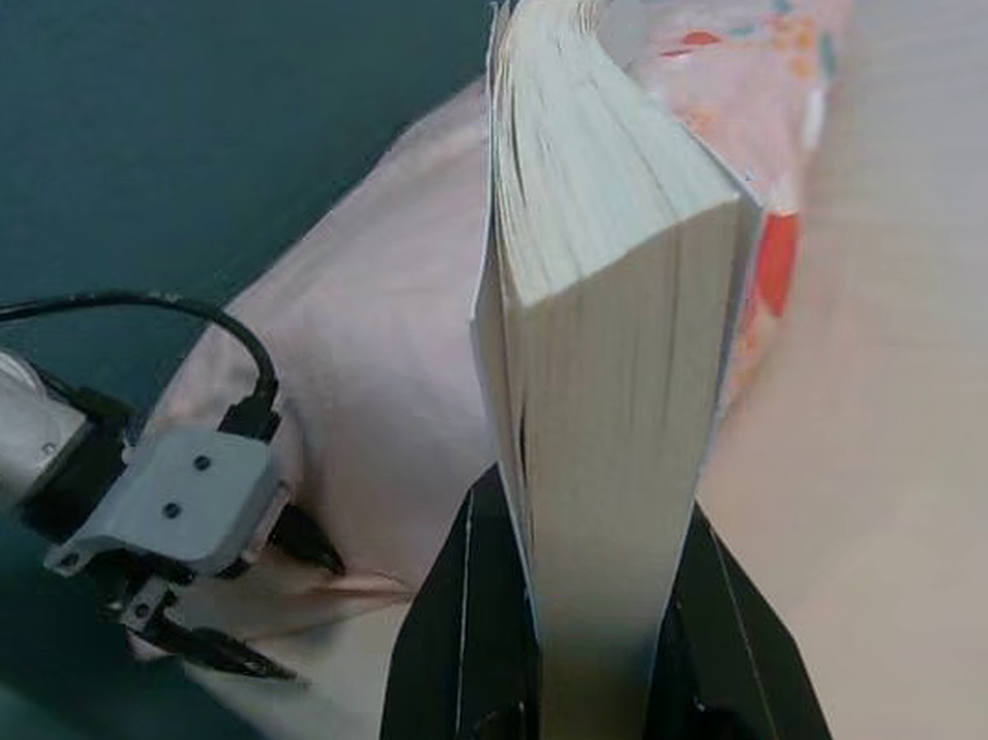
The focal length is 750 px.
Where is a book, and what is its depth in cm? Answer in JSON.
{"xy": [617, 253], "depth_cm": 5.6}
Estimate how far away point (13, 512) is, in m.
0.296
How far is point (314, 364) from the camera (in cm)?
34.1
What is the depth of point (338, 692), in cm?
36.1
